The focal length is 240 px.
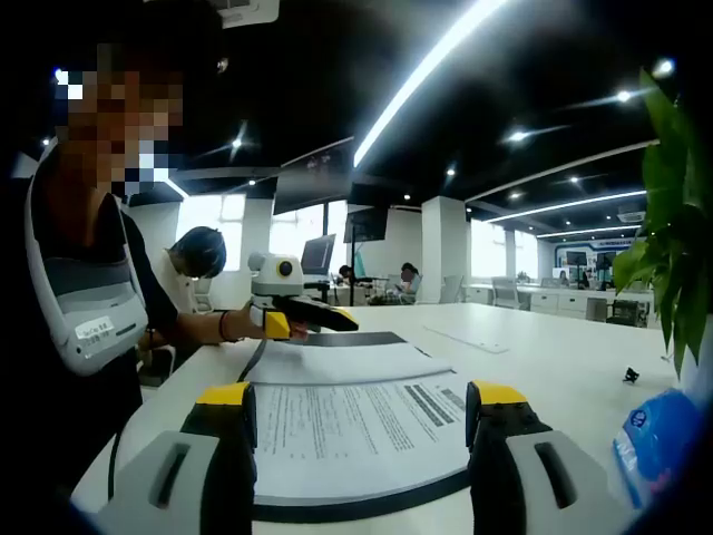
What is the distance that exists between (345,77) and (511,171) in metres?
3.185

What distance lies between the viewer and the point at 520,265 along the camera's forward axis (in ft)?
18.054

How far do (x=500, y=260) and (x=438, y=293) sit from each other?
2.473 meters

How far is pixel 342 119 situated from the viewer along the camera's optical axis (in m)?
2.559

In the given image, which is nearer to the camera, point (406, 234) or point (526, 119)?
point (526, 119)

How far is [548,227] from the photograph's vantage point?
16.997 feet

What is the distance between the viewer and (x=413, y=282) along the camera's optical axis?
354.8cm

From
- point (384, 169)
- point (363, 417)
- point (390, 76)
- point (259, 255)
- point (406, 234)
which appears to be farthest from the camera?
point (406, 234)

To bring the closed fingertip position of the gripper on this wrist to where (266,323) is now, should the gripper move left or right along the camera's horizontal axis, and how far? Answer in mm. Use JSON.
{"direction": "left", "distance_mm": 114}

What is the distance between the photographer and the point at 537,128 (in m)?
2.033

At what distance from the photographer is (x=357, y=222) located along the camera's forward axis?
2.372 meters

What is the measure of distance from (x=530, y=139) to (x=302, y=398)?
12.780 feet

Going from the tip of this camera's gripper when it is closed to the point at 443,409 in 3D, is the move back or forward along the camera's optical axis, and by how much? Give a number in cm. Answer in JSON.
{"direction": "forward", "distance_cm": 9.7}

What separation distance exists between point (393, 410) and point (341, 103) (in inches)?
117.96

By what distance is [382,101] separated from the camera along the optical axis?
7.259ft

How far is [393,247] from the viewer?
17.239ft

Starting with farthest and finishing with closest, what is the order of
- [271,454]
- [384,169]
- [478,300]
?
[384,169] → [478,300] → [271,454]

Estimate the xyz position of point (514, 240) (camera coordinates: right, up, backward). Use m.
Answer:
(4.338, 1.003, -5.643)

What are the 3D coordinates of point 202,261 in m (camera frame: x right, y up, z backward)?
(-0.689, 0.061, -0.854)

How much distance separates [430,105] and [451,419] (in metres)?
3.064

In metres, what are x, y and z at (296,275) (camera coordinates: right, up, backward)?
(-0.102, -0.001, -0.365)

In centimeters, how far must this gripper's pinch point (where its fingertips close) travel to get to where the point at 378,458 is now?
9.7

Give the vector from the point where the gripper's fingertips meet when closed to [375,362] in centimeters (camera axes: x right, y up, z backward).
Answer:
(1.4, -9.4, -25.6)

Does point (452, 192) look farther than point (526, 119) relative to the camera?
Yes

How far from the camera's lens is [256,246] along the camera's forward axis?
455.4 centimetres

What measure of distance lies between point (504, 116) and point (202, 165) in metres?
4.806

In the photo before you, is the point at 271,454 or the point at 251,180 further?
the point at 251,180
